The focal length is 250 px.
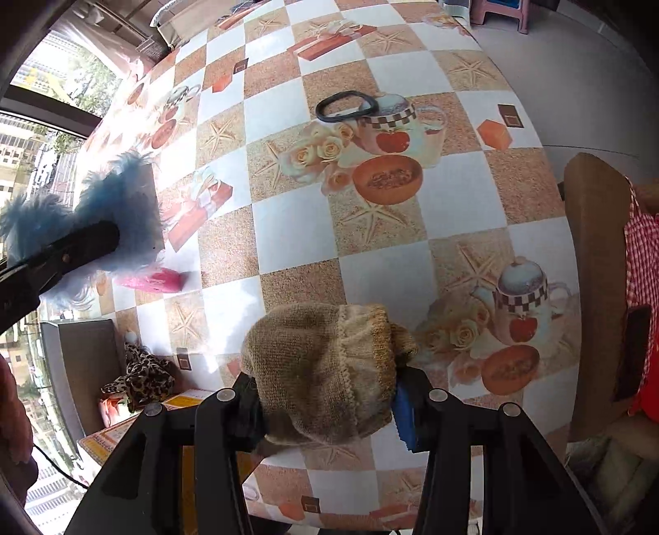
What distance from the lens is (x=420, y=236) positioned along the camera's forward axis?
16.7 cm

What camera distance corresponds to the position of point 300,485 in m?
0.19

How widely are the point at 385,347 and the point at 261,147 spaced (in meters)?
0.20

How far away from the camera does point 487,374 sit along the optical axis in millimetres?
155

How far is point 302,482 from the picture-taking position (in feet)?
0.62

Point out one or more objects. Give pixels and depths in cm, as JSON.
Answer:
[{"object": "tan knitted hat", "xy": [325, 371], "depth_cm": 8.6}]

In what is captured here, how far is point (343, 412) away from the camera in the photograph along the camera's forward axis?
8.2 centimetres

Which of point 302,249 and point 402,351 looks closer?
point 402,351

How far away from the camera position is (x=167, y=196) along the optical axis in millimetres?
224

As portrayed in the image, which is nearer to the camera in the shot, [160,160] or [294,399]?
[294,399]

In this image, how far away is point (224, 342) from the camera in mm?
204

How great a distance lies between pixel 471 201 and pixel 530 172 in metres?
0.07

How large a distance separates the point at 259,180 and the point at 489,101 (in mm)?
215

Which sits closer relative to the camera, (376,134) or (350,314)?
(350,314)

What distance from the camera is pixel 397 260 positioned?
17.1 cm

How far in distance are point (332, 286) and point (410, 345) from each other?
9.6 cm

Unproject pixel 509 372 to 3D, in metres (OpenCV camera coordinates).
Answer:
(0.135, 0.070, 0.150)

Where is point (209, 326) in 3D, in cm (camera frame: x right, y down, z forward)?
(-11.1, 4.1, 20.8)
